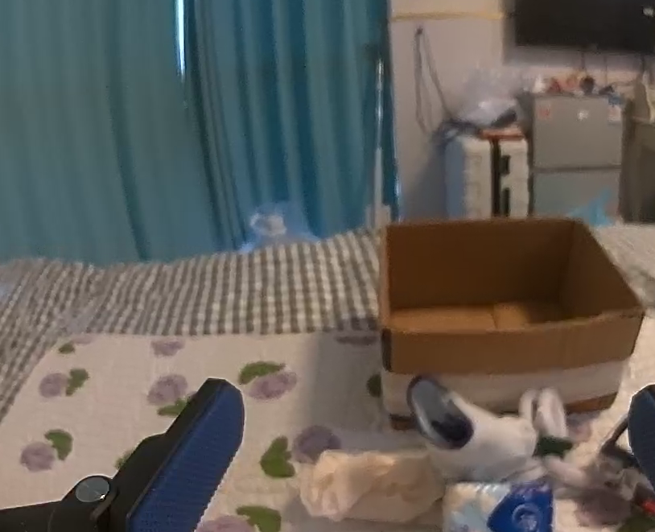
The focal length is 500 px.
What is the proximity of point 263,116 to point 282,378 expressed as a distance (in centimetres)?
200.9

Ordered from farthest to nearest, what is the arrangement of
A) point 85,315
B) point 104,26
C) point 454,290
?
point 104,26
point 85,315
point 454,290

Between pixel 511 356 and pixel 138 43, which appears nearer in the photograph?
pixel 511 356

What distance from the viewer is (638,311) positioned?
31.5 centimetres

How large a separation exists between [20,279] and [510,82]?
75.62 inches

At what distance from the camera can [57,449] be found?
0.447 m

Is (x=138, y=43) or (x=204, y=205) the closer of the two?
(x=138, y=43)

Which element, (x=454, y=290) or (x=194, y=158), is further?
(x=194, y=158)

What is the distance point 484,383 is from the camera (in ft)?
1.158

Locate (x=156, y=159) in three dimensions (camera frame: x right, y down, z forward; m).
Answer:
(-0.689, -0.404, 1.856)

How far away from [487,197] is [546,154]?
0.296 m

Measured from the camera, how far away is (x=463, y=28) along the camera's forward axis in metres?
1.965

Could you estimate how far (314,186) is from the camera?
236.9cm

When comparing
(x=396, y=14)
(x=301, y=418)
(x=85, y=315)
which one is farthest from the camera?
(x=396, y=14)

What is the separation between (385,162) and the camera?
2285 mm

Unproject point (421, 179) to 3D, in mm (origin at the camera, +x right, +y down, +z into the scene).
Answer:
(432, -402, 2265)

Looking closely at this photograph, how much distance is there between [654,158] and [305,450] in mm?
2045

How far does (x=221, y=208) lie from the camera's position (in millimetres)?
2391

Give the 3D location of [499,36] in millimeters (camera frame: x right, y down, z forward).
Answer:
(728, -1024, 1940)

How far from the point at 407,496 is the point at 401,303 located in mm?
282

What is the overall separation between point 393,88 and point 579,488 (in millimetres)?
2083

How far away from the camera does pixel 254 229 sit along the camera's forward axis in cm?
181.3

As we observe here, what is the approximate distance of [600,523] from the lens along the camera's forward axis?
0.877 ft
